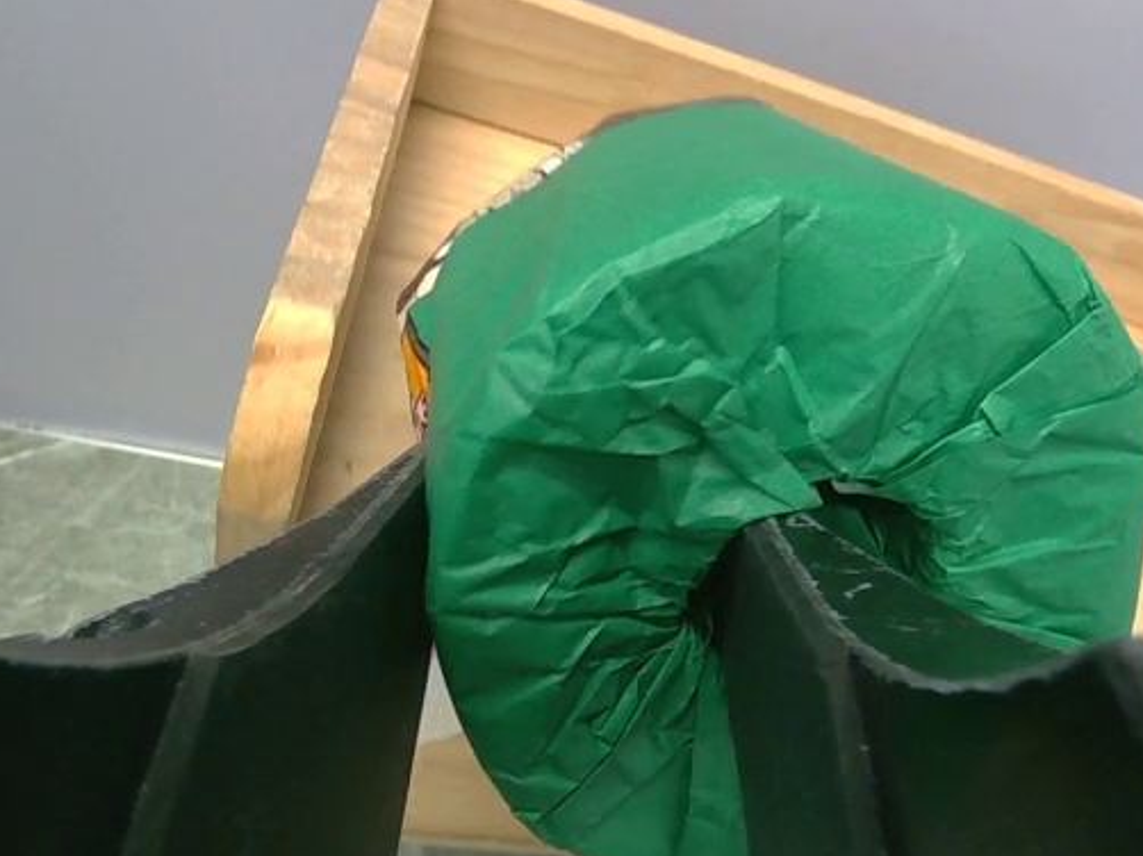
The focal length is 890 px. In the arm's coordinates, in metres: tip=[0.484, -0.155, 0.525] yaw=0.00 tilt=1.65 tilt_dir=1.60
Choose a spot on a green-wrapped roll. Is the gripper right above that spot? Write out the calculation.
Green-wrapped roll: at (802, 424)
Going straight down, the gripper lands at: (580, 466)
Offset right in the picture ~ 0.013 m
Offset up in the picture ~ -0.022 m (as if seen from straight overhead; perspective puts the point's pixel above the landing spot)
Picture right, in the arm's axes = (cos(yaw), sin(yaw)) = (cos(0.00), sin(0.00)) = (1.000, 0.000)
Picture up, in the arm's axes = (-sin(yaw), cos(yaw)) = (0.000, 1.000)
Move = offset right * picture right + offset up * picture up = 0.013 * (1.000, 0.000) + (-0.022) * (0.000, 1.000) = (0.013, -0.022) m
Target = tip + move = (0.484, -0.155) + (0.013, -0.022) = (0.497, -0.177) m
Length of the move = sqrt(0.013**2 + (-0.022)**2) = 0.026 m
Lined up (within 0.02 m)? 0.026 >= 0.02, so no
